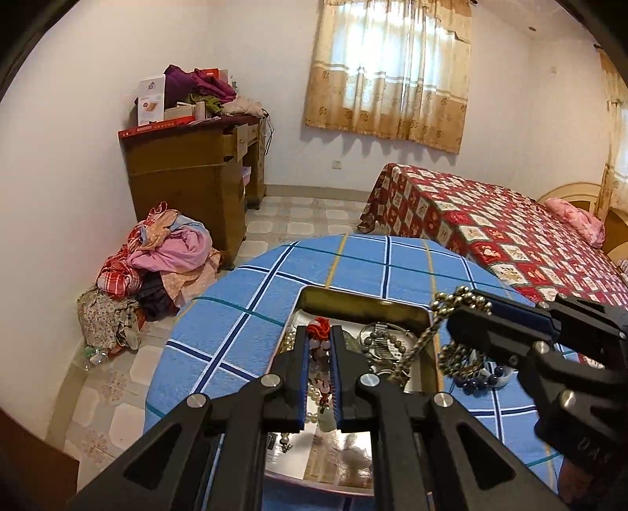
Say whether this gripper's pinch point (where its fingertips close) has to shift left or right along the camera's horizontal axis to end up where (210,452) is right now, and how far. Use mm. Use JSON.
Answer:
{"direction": "left", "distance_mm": 34}

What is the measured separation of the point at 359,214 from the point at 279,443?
201.3 cm

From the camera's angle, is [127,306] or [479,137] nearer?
[127,306]

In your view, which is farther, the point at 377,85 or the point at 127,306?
the point at 377,85

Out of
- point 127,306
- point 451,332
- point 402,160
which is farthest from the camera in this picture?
point 402,160

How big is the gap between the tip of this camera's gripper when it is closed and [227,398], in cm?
6.7

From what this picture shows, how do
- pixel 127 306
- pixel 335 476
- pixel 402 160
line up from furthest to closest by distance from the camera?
pixel 402 160 → pixel 127 306 → pixel 335 476

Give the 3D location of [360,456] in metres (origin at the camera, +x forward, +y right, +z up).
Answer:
(0.158, 0.037, -0.157)

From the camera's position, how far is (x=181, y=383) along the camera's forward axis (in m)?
0.19

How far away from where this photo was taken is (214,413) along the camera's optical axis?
64 mm

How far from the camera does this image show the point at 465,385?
0.702ft

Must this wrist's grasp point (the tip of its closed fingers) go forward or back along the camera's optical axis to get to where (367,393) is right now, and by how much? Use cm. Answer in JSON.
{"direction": "back", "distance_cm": 5.9}

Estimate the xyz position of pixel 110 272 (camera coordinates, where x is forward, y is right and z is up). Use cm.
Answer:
(76.5, -90.1, -0.5)

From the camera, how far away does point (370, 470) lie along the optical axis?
14.6 cm

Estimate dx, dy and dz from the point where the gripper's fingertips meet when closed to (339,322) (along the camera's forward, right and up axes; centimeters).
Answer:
(14.9, 2.6, -2.6)

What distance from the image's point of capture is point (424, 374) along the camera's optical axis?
0.21 meters

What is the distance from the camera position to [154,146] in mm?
838

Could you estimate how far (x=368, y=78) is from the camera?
1508 mm

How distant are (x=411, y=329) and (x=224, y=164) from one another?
3.381ft

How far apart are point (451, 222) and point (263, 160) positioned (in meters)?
1.78

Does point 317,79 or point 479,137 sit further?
point 479,137

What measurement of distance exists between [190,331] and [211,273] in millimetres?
938

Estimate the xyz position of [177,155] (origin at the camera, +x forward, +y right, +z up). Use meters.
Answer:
(0.891, -0.643, 0.531)

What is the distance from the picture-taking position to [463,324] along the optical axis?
0.09 meters

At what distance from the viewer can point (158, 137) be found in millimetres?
816

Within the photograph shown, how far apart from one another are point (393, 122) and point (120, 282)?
221.5cm

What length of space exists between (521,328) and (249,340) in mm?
237
